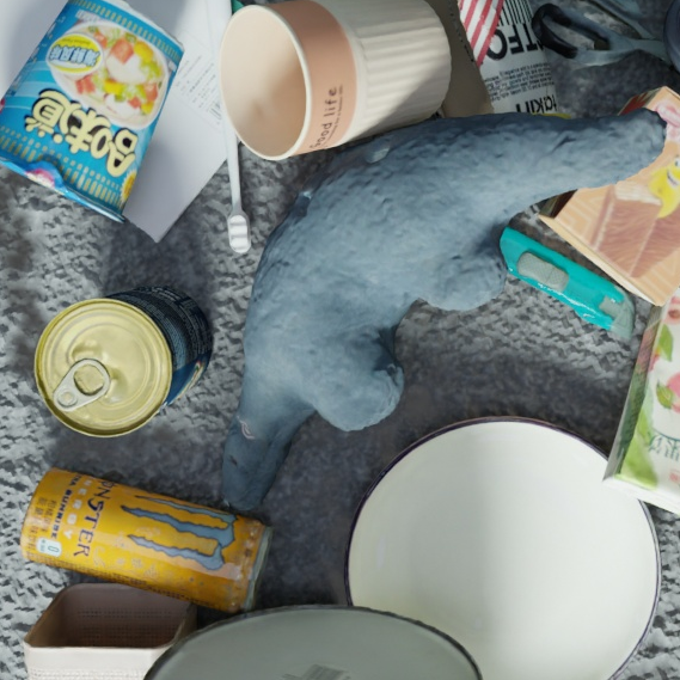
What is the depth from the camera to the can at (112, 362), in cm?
64.0
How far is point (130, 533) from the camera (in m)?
0.65
